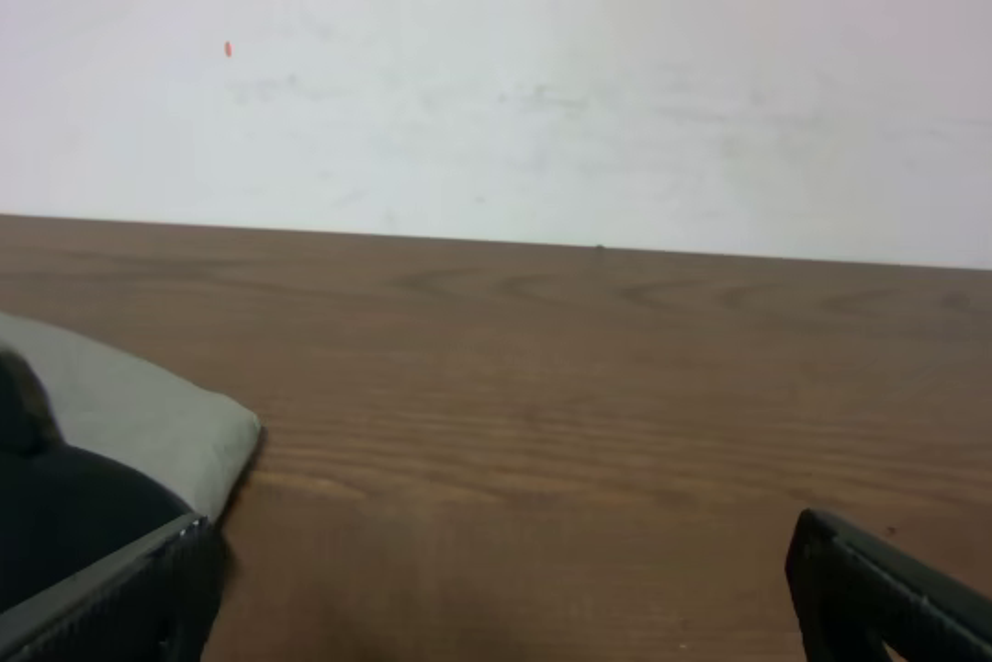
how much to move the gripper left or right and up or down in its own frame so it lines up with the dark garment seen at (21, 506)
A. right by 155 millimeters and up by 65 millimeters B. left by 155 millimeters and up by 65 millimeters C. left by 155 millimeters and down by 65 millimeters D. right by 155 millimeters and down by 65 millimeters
C
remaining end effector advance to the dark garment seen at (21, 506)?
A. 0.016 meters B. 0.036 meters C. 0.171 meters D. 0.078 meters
D
